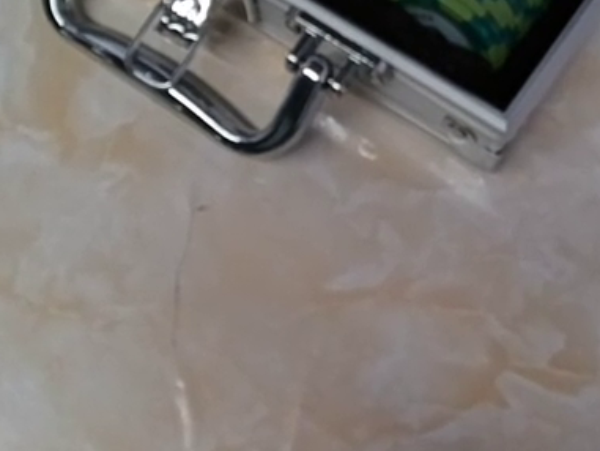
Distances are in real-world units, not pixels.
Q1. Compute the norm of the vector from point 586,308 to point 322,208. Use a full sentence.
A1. distance from point 586,308 to point 322,208 is roughly 0.083 metres

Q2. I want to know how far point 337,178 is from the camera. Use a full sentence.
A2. Measured from the camera, point 337,178 is 0.241 metres away.

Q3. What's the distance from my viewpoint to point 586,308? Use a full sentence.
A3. The camera is separated from point 586,308 by 0.224 metres.

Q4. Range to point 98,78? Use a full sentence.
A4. Point 98,78 has a depth from the camera of 0.256 metres.

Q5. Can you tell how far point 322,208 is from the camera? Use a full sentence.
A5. Measured from the camera, point 322,208 is 0.238 metres away.

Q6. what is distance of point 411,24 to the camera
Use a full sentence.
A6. The distance between the lens and point 411,24 is 0.218 metres.

